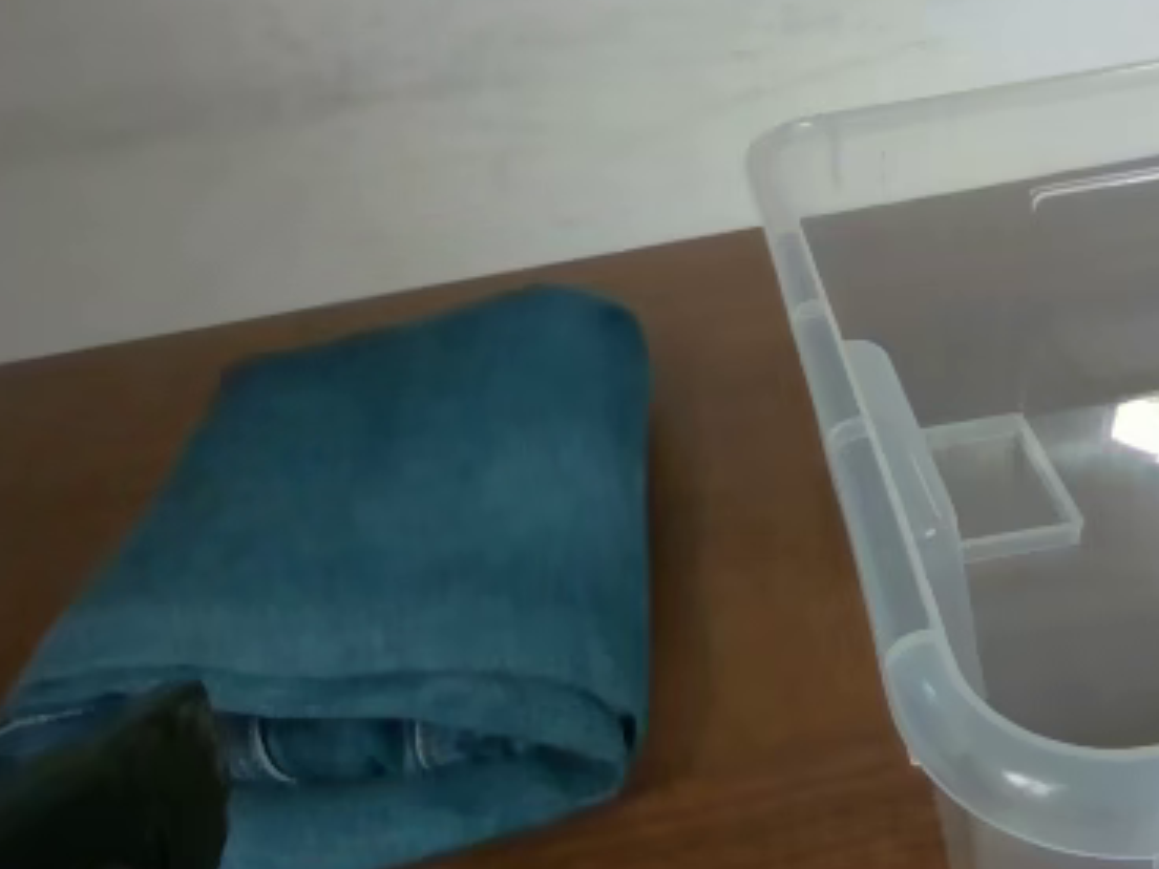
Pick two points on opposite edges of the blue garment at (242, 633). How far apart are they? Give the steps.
Real span ≈ 19.3 cm
Edges: (10, 693), (645, 531)
Span in the image = √((645 − 10)² + (693 − 531)²) = 655 px
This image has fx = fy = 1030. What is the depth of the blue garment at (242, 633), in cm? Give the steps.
Depth = focal length × real span ÷ span in the image = 1030 × 19.3 ÷ 655 = 30.3 cm
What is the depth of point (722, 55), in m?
0.580
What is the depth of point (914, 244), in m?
0.372
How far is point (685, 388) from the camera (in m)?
0.481
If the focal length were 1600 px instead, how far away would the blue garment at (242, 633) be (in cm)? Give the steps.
Depth = focal length × real span ÷ span in the image = 1600 × 19.3 ÷ 655 = 47.1 cm
